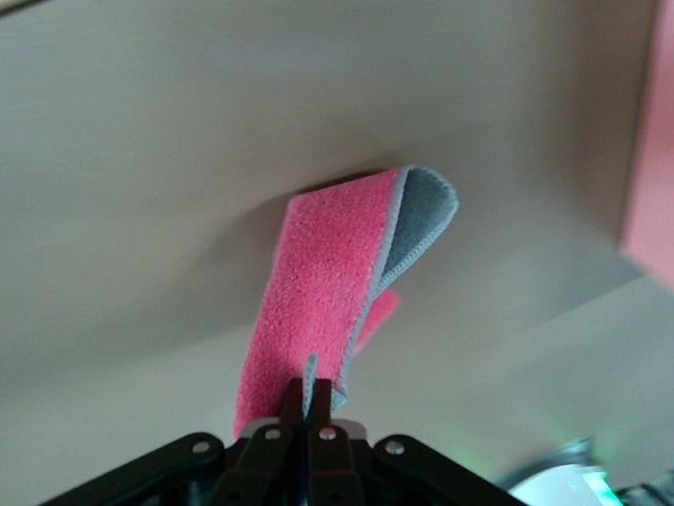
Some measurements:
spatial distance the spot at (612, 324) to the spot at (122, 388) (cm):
45
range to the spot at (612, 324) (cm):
41
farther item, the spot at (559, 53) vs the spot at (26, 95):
spot at (559, 53)
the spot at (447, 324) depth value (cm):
34
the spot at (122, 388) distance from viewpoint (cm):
28
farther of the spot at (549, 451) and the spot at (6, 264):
spot at (549, 451)
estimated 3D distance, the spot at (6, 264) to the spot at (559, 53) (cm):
33
